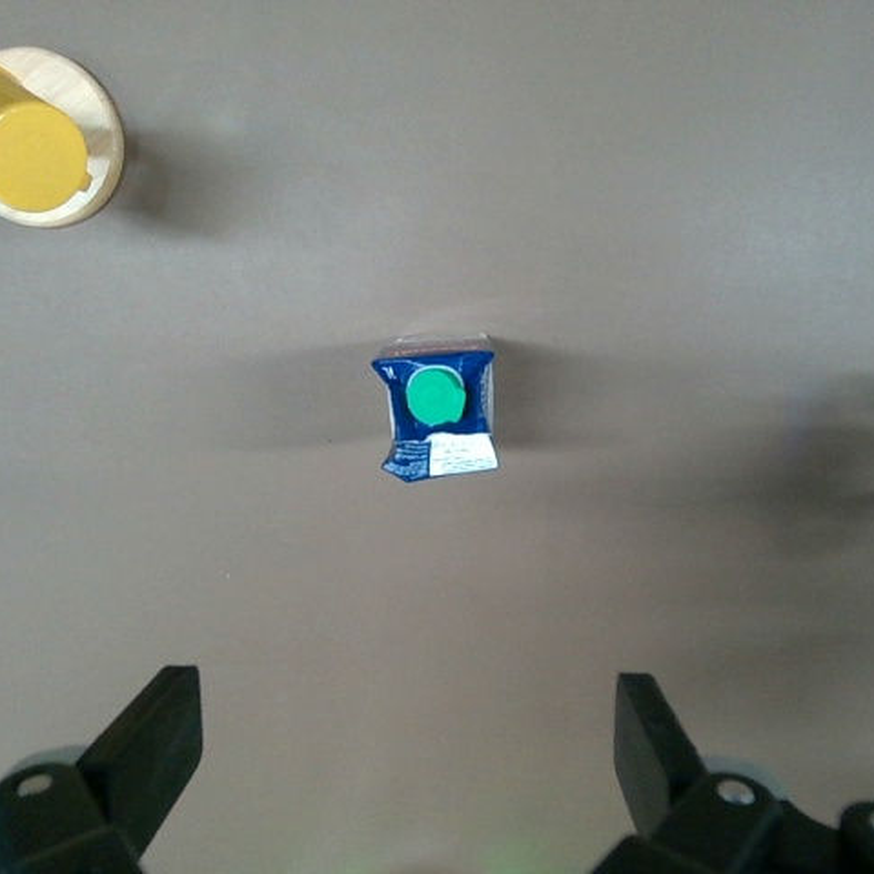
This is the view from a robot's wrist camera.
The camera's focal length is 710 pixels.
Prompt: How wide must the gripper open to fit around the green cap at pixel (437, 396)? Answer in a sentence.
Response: The width of the green cap at pixel (437, 396) is 0.03 m.

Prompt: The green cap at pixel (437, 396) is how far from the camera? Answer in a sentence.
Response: The camera depth at the green cap at pixel (437, 396) is 0.39 m.

